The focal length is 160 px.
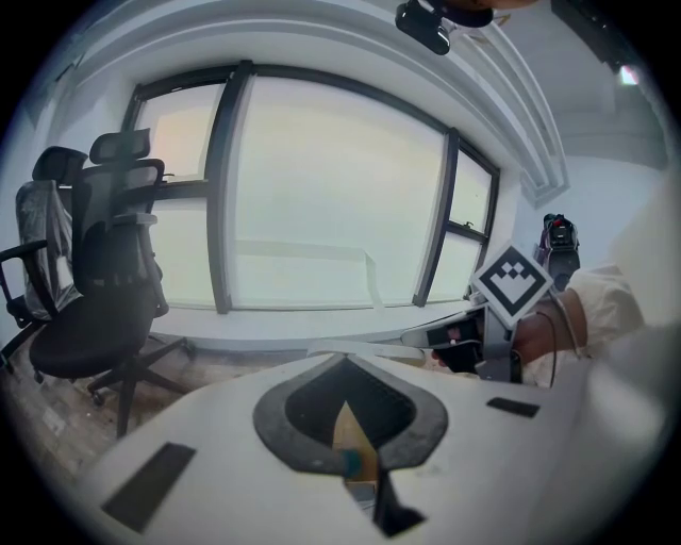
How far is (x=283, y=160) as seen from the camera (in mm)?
849

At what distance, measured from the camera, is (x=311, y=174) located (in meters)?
0.926

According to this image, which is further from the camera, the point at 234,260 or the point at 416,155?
the point at 416,155

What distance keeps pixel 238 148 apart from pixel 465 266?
241.2 cm

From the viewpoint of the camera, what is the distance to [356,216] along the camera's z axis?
3.627ft

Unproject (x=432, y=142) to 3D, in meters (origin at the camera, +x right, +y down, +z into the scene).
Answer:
(0.776, -1.145, 1.062)

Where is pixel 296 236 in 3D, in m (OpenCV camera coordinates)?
(-0.314, -0.242, 1.031)

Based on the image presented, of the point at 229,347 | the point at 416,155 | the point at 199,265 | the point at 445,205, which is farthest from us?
the point at 445,205

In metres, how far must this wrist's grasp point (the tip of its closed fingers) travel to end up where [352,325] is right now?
1.028

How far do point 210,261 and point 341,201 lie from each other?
928 millimetres

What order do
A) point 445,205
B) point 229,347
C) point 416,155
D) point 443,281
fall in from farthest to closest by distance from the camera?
point 443,281
point 445,205
point 416,155
point 229,347

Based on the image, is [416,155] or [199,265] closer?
[199,265]

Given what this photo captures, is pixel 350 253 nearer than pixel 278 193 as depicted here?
No

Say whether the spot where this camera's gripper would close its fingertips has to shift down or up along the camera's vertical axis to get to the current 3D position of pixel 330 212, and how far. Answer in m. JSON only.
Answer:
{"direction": "up", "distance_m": 0.465}

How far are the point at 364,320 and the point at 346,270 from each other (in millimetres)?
400

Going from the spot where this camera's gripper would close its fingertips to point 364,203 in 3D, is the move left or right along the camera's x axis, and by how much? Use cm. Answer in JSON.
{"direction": "right", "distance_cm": 14.2}

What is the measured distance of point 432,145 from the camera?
1.072 metres

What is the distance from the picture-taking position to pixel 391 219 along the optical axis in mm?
1189

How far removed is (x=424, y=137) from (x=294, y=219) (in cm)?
127.9

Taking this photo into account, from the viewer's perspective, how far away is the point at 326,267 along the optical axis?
1.164m

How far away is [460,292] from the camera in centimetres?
179.5

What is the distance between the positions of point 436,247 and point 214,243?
1.679 m

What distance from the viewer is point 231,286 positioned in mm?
1001

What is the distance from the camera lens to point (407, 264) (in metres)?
1.374

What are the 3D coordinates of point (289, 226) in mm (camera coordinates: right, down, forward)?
(-350, -307, 997)

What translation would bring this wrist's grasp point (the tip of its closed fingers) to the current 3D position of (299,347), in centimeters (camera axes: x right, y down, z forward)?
(-27.0, 39.2, 78.0)

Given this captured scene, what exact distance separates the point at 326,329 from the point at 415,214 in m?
1.143
